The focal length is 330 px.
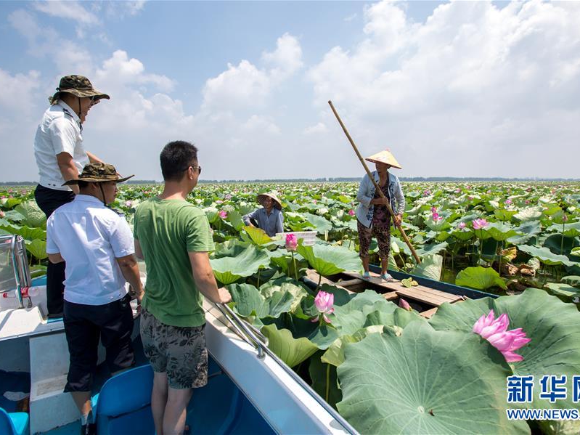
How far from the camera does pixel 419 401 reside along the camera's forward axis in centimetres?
109

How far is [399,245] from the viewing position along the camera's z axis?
4.49m

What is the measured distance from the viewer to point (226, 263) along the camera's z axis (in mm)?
2436

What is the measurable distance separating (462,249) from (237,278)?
4.44m

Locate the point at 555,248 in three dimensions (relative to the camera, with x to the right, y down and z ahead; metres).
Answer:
(3.39, 0.40, 4.22)

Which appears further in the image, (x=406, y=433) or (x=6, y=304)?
(x=6, y=304)

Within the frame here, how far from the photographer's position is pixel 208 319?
5.61ft

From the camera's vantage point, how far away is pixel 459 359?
1114 millimetres

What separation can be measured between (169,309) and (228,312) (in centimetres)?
25

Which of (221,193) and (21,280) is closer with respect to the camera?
(21,280)

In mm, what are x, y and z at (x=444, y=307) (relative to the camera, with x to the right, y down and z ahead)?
(737, 430, 1582)

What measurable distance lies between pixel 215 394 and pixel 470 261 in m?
4.63

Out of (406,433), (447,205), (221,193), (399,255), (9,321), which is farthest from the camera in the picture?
(221,193)

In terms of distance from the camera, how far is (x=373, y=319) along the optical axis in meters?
1.65

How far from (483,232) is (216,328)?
3.73 m

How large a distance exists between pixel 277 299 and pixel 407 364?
883 mm

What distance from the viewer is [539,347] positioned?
4.43 ft

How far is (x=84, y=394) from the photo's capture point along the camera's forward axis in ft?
5.37

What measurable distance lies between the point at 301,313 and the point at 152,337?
0.74 m

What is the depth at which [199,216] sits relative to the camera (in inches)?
52.9

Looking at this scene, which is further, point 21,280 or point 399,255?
point 399,255

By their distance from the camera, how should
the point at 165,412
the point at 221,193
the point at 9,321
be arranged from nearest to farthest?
the point at 165,412 → the point at 9,321 → the point at 221,193

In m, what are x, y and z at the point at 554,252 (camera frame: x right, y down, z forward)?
(3.36, 0.45, 4.21)
